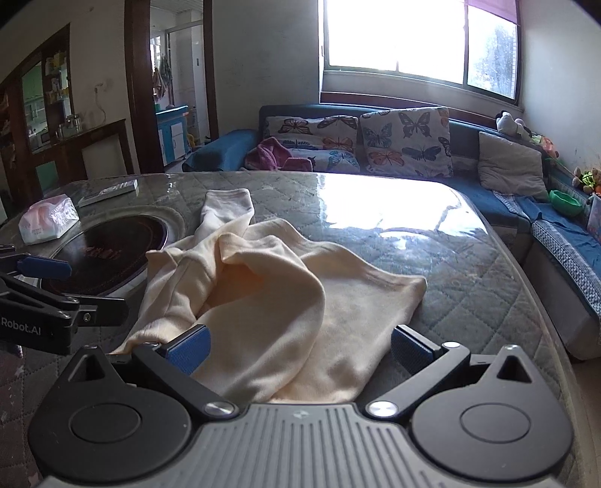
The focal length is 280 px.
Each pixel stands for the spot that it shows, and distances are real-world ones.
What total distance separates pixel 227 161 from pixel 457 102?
225.0 centimetres

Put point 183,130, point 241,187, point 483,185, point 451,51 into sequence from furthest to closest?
1. point 183,130
2. point 451,51
3. point 483,185
4. point 241,187

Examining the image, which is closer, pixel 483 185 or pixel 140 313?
pixel 140 313

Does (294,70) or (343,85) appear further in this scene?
(343,85)

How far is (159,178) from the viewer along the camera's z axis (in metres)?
0.608

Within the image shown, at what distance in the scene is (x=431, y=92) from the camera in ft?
6.771

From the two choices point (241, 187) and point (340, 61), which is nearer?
point (241, 187)

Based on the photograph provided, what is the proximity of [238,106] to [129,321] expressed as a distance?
2.035m

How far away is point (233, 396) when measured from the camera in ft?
0.556

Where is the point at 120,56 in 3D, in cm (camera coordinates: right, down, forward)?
(-159.8, -181.5, 159.0)

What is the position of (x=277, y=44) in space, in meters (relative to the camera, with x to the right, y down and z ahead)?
(-0.161, -1.538, 1.559)

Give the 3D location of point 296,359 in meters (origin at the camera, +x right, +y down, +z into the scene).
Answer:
(-0.003, 0.072, 0.197)

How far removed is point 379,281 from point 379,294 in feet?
0.068

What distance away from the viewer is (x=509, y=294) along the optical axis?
0.861ft

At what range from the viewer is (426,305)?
10.19 inches

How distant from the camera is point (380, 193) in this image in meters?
0.491

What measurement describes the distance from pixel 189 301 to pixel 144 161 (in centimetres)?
266.2

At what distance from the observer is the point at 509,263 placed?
1.025 feet

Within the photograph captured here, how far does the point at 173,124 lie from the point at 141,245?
10.603ft

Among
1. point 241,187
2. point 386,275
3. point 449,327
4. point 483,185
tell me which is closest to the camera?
point 449,327

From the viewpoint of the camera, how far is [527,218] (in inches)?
46.64

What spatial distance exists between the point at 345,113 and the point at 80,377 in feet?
6.486

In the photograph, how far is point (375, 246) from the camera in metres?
0.348
